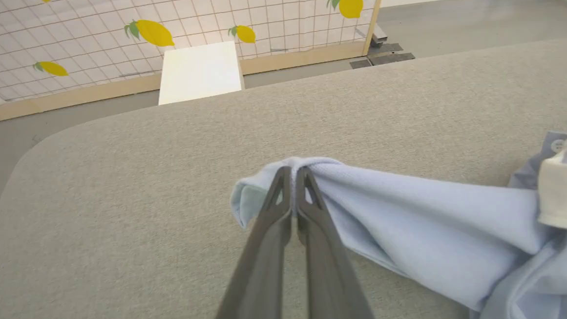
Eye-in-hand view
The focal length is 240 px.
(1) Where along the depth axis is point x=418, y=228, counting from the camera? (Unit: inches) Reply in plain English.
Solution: Point x=418, y=228 sits 5.2 in from the camera.
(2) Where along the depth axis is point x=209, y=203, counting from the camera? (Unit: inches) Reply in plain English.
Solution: Point x=209, y=203 sits 9.3 in from the camera.
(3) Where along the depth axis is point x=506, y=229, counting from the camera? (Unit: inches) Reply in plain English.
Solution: Point x=506, y=229 sits 5.2 in from the camera.
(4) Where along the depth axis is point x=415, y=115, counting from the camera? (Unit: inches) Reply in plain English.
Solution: Point x=415, y=115 sits 11.2 in from the camera.
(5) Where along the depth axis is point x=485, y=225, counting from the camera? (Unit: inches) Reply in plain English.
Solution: Point x=485, y=225 sits 5.1 in from the camera.
